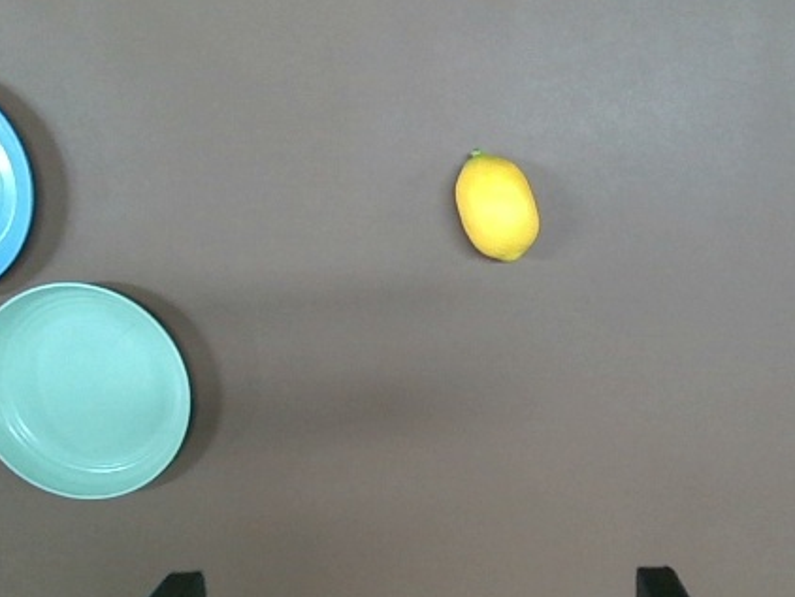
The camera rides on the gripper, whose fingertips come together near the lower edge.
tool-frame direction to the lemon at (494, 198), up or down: up
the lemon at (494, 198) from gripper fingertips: 42.1 centimetres
